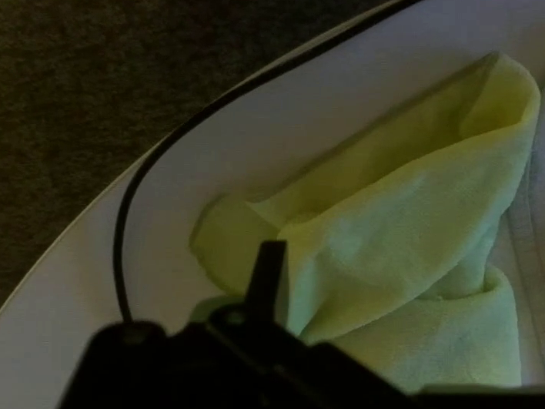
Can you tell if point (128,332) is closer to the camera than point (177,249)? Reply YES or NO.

YES

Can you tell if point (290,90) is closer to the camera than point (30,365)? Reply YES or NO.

YES

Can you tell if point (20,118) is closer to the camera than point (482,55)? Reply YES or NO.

NO

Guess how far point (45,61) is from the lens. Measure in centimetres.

approx. 115.3 centimetres

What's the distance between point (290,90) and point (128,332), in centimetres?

approx. 26.4 centimetres

